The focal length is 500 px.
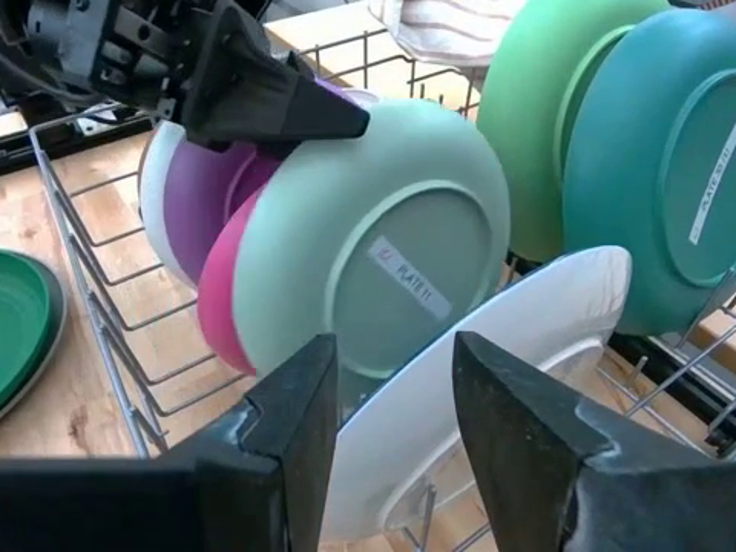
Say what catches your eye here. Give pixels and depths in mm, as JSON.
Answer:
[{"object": "pale green plate", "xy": [385, 244], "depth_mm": 251}]

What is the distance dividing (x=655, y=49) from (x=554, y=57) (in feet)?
0.209

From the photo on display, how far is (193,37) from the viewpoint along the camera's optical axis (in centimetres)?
21.5

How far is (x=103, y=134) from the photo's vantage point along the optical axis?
71.7cm

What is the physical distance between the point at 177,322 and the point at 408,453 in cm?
37.4

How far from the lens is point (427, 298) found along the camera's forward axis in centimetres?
27.7

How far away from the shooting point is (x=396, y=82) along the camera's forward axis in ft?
2.639

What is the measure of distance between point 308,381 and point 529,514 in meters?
0.039

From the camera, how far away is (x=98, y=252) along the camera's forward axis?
0.561 metres

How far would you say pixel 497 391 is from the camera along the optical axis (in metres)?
0.083

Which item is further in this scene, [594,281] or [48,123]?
[48,123]

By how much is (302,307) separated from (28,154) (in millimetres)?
639

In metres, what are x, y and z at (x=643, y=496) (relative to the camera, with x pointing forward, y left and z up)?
(0.050, -0.027, -0.022)

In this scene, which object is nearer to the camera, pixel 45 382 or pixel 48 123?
pixel 45 382

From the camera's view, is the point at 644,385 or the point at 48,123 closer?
the point at 644,385

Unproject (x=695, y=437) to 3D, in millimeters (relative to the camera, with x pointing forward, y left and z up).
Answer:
(400, -260, -129)

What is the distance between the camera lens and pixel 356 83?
82.3cm

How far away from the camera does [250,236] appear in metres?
0.238
